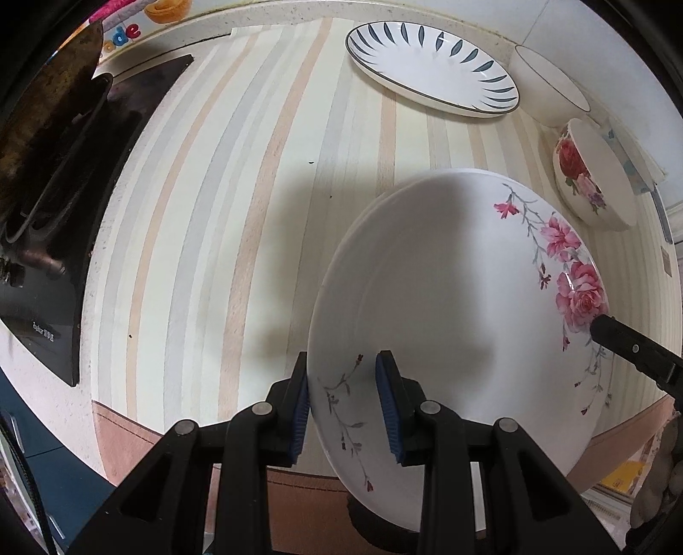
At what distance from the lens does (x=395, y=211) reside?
0.378 feet

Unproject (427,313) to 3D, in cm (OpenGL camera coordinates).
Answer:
(4.6, -1.3, -13.7)

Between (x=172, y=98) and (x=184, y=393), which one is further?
(x=172, y=98)

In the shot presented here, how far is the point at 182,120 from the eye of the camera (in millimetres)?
173

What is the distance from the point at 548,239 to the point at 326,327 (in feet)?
0.504

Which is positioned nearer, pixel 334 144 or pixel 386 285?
pixel 386 285

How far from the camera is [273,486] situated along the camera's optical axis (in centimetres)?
12.8

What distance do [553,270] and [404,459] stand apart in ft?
0.514

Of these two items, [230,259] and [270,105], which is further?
[270,105]

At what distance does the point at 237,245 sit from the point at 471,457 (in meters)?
0.162

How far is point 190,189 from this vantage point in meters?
0.160

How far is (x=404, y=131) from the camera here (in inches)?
6.87

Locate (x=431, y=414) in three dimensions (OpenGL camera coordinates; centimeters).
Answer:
(2.6, -3.7, -6.9)

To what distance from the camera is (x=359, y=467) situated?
94mm

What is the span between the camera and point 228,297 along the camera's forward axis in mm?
149

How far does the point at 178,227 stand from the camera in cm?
15.5

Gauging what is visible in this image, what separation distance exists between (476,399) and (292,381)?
0.118m

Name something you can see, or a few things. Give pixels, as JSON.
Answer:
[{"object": "white bowl", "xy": [550, 89]}, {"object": "leaf-pattern plate", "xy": [431, 68]}, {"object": "wok", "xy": [47, 141]}, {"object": "rose bowl", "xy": [593, 179]}]
